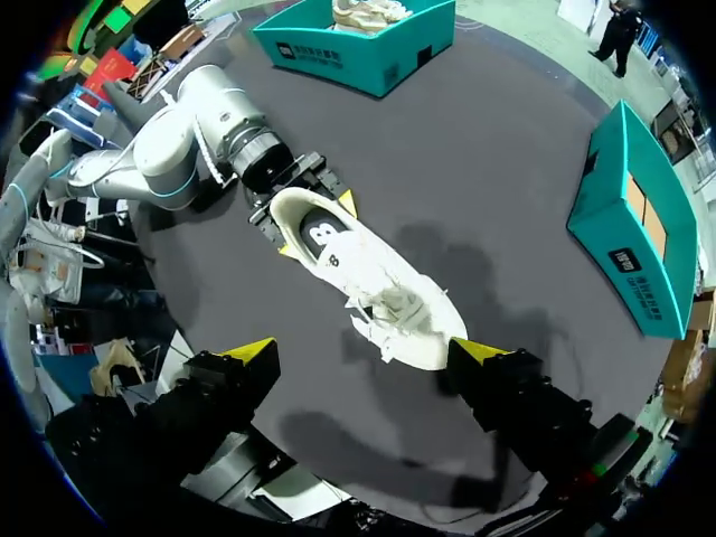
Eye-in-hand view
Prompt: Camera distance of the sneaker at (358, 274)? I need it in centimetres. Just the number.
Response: 23.7

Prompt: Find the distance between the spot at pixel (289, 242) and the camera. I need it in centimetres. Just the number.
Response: 27.1

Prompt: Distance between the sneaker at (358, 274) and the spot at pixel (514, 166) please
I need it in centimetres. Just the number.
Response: 30.9

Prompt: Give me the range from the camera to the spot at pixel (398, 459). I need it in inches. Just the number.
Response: 10.9

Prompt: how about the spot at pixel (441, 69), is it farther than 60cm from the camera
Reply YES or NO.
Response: NO

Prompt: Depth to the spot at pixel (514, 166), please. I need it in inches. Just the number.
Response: 12.2

